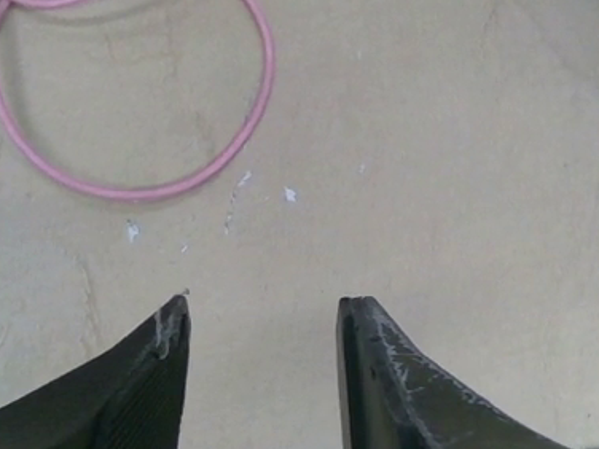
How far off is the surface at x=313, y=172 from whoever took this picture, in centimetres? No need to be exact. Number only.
32
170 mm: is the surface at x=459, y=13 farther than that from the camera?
Yes.
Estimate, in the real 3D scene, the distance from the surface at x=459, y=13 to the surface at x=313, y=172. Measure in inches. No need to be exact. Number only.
5
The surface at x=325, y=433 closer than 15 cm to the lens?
No.
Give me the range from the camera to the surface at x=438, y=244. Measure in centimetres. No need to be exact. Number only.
33
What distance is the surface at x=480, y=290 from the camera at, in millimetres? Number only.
330
